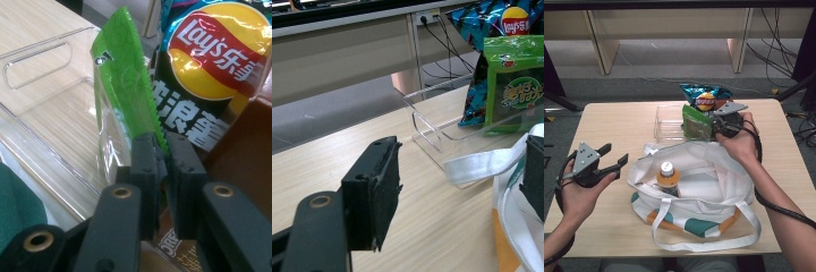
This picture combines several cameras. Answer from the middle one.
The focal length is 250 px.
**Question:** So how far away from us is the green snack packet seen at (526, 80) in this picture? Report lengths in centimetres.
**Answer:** 31.3 cm

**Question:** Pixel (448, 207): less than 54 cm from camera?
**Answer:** Yes

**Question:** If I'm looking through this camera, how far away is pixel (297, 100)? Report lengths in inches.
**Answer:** 58.9 in

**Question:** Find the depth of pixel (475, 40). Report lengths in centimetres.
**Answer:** 34.3 cm

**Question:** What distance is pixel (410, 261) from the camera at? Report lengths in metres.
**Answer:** 0.251 m

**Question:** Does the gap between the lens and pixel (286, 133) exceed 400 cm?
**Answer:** No

